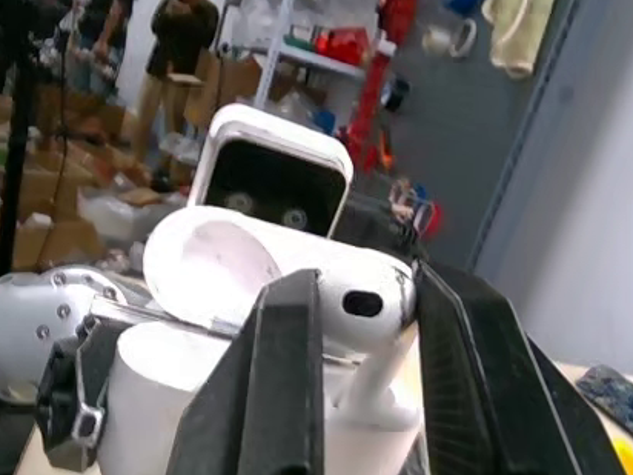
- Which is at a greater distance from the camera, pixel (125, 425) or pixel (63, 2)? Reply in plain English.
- Out of pixel (125, 425) and pixel (63, 2), the one further from the camera is pixel (63, 2).
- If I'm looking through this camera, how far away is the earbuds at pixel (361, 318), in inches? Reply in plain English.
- The distance from the camera to the earbuds at pixel (361, 318) is 3.8 in.
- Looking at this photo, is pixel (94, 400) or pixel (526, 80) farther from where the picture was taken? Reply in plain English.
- Of pixel (94, 400) and pixel (526, 80), the one with the larger depth is pixel (526, 80).
